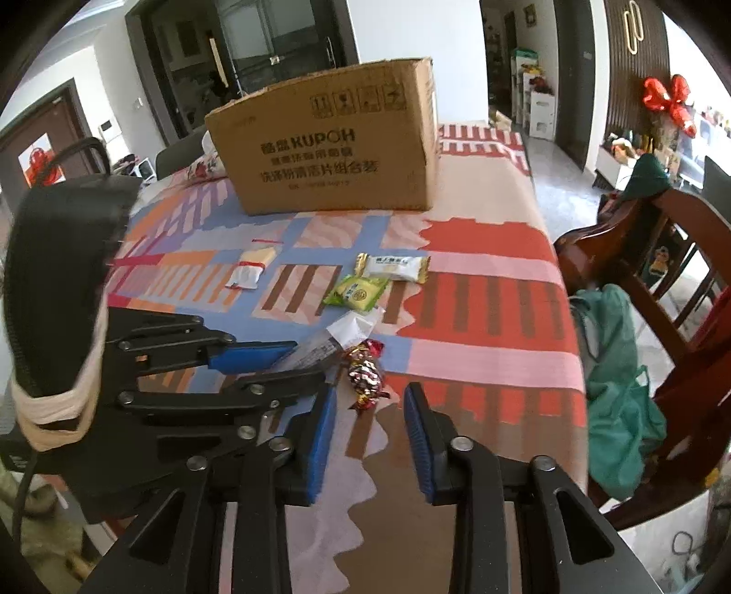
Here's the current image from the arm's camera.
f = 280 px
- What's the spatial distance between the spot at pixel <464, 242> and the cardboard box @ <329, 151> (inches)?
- My estimate is 5.8 inches.
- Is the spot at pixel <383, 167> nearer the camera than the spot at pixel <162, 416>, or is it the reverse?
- Looks like the spot at pixel <162, 416>.
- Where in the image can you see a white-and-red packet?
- <251, 270>
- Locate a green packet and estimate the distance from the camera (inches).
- <359, 293>, 7.2 inches
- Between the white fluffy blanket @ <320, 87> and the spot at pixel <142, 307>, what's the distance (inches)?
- This image doesn't seem to have a white fluffy blanket in it.
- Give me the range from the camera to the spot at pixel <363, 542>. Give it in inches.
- The depth is 4.1 inches.
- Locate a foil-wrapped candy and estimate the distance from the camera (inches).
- <363, 373>, 5.5 inches
